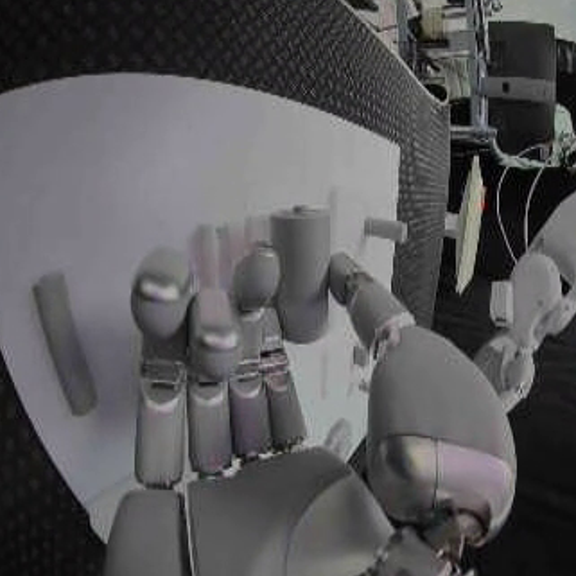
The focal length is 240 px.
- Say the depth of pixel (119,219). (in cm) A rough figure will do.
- The camera is 10 cm from pixel (119,219).
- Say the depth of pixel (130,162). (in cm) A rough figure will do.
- The camera is 9 cm from pixel (130,162).
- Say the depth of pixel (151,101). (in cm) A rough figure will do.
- The camera is 9 cm from pixel (151,101).
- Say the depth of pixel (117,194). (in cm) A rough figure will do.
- The camera is 9 cm from pixel (117,194).
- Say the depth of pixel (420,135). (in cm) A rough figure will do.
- The camera is 34 cm from pixel (420,135).
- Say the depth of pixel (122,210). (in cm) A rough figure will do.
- The camera is 10 cm from pixel (122,210).
